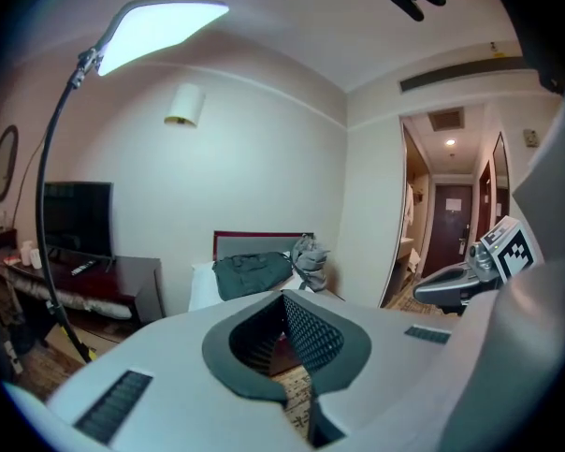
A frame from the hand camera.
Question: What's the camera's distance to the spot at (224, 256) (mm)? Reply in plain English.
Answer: The depth of the spot at (224, 256) is 972 mm.

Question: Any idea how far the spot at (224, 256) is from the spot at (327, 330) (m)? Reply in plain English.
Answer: In the real scene, the spot at (224, 256) and the spot at (327, 330) are separated by 1.029 m, point to point.

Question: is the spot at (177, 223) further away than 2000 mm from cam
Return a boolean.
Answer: False

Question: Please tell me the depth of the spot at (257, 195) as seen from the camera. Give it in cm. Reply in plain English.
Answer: Seen from the camera, the spot at (257, 195) lies at a depth of 106.5 cm.

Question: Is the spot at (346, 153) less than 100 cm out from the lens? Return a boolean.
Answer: False

